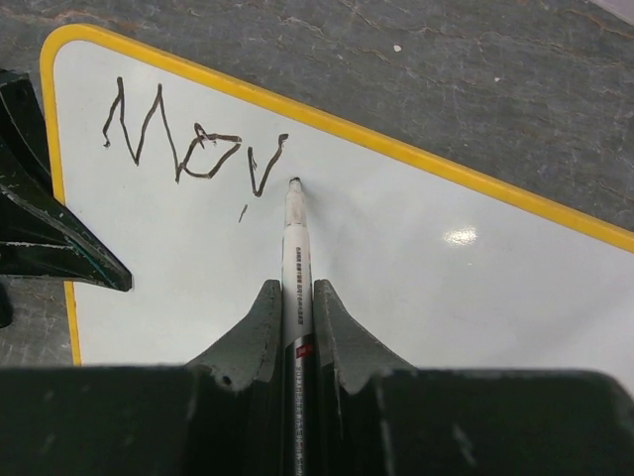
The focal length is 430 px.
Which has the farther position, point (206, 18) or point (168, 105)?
point (206, 18)

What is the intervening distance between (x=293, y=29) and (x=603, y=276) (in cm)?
34.8

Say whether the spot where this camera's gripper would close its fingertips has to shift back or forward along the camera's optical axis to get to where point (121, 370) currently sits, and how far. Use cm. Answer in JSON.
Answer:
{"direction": "back", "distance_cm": 11.6}

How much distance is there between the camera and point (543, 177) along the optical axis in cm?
39.2

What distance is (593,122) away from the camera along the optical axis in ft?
1.319

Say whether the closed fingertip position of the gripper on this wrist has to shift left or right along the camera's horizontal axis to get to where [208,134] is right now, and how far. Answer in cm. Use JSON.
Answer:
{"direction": "left", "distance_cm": 4.1}

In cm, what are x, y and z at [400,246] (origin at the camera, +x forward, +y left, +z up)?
(18.5, -3.6, -0.4)

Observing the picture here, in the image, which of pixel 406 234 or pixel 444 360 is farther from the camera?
pixel 444 360

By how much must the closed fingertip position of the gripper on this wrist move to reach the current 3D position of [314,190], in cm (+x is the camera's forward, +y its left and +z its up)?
(3.2, -0.4, 3.8)

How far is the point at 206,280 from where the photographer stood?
227 millimetres

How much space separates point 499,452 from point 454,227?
5.98 inches

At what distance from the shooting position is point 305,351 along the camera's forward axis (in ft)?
0.284

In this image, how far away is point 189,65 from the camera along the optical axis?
0.548 ft

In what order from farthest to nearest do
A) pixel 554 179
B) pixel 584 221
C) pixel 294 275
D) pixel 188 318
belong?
pixel 554 179 → pixel 188 318 → pixel 584 221 → pixel 294 275

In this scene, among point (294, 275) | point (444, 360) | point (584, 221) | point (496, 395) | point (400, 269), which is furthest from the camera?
point (444, 360)

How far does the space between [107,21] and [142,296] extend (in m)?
0.303

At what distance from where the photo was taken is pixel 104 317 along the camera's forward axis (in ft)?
0.879

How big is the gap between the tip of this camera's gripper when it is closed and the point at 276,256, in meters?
0.059

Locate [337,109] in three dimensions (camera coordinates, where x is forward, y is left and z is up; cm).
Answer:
(39.6, -1.9, 11.9)

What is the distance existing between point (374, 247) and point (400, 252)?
11 millimetres

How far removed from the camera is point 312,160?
174mm

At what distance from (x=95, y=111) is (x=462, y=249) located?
171 mm

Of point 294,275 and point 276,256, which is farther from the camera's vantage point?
point 276,256

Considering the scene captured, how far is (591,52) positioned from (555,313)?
35.0 centimetres

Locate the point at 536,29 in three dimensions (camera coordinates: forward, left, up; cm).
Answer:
(41.5, -21.1, 20.1)

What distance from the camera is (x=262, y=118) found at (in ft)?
0.558

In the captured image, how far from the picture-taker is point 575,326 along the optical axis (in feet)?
0.605
